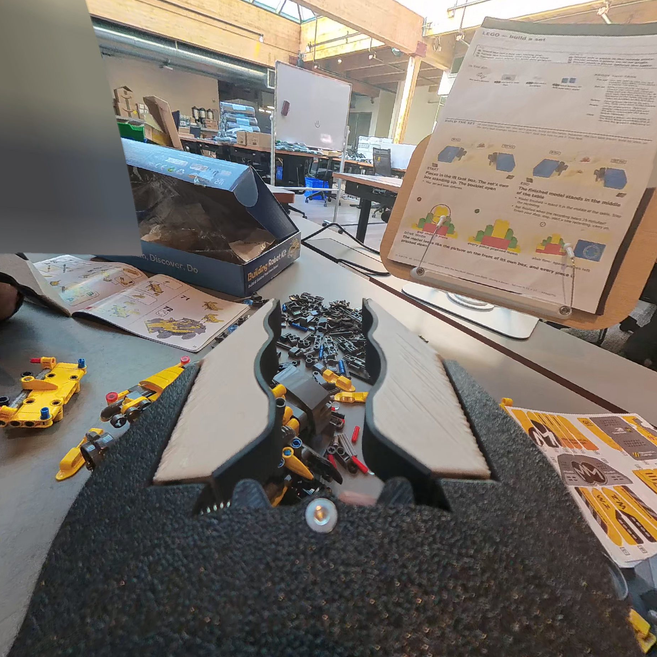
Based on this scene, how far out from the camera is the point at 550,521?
0.181ft

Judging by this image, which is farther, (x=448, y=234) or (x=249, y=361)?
(x=448, y=234)

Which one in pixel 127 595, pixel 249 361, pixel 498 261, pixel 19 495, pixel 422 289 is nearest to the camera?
pixel 127 595

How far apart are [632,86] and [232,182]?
0.562m

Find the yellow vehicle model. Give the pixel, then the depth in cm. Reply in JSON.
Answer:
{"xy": [300, 408], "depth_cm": 21.4}

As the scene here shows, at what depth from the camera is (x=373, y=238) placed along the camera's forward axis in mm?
3580

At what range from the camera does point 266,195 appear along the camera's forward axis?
0.446 m

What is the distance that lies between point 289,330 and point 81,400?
22.9 centimetres

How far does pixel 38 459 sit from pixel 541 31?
83.1cm

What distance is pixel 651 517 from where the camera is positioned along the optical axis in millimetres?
230

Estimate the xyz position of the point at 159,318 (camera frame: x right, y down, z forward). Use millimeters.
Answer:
(-221, -13, 371)

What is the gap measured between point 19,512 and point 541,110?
2.330 ft

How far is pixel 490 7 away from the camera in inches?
198.12

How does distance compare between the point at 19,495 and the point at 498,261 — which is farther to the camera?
the point at 498,261

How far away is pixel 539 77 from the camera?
44.2 cm

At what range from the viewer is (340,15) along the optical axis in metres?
5.017

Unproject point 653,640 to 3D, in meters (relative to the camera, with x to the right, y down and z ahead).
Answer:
(0.182, 0.175, 0.162)

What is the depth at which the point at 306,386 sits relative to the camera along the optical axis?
0.734 feet
